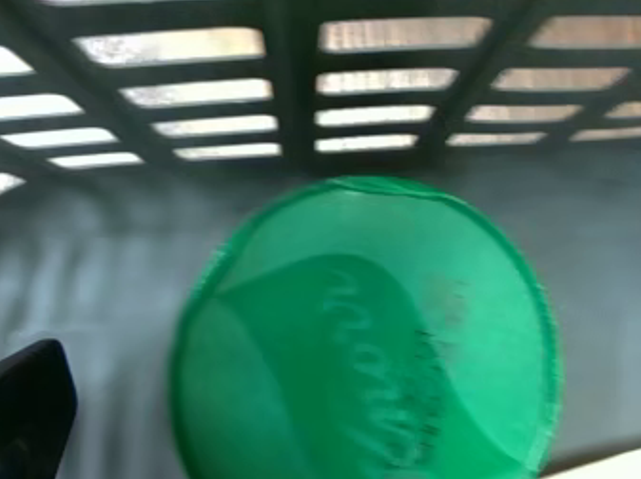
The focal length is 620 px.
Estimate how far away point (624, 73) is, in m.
0.124
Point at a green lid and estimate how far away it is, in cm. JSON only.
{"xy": [366, 365], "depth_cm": 10.0}
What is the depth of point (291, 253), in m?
0.102
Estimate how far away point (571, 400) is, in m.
0.188
